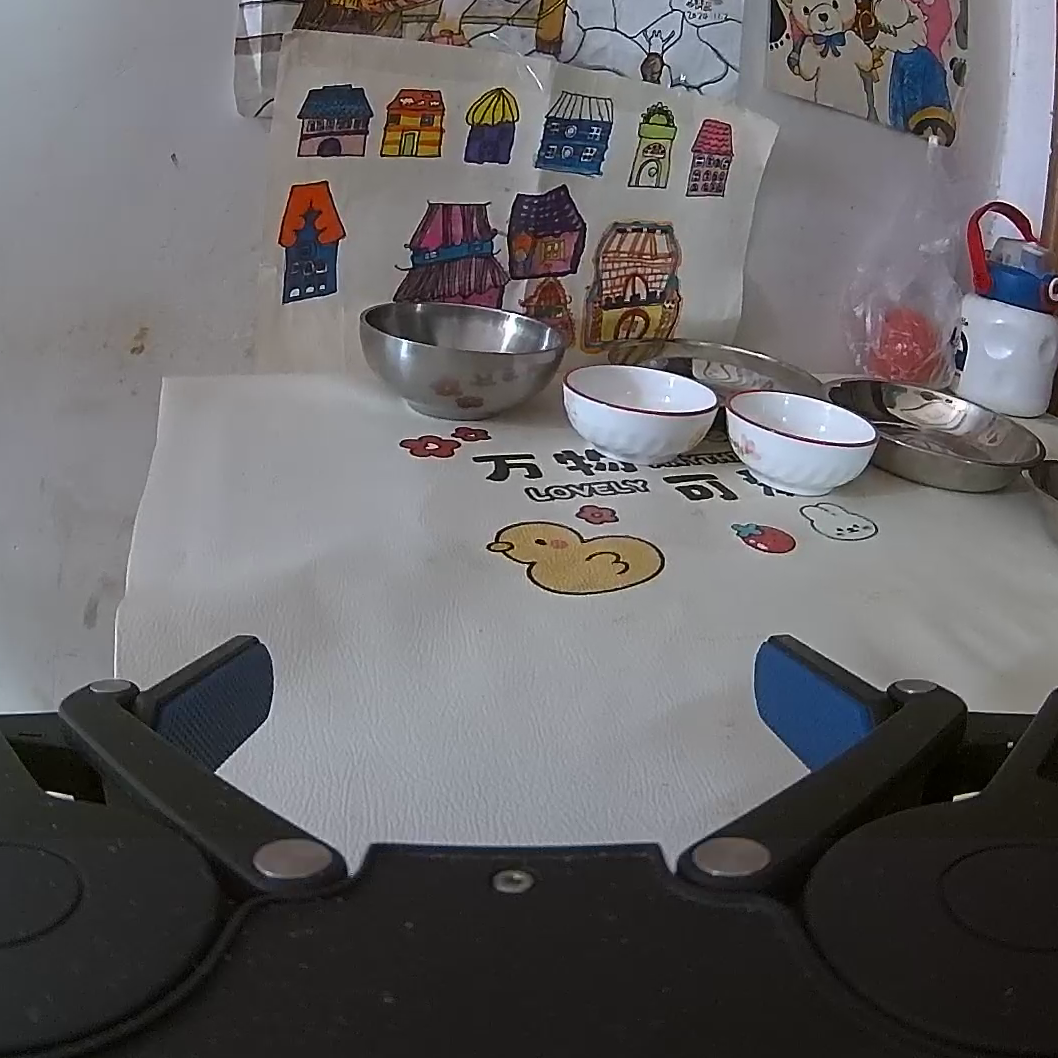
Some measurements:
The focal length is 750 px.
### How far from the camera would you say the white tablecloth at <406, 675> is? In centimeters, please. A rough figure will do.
23 centimeters.

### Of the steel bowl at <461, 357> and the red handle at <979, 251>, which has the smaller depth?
The steel bowl.

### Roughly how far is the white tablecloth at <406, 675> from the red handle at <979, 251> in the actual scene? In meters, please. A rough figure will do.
0.62 meters.

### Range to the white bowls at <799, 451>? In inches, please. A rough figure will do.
14 inches.

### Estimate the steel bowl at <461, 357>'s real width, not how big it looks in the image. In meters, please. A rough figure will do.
0.11 meters.

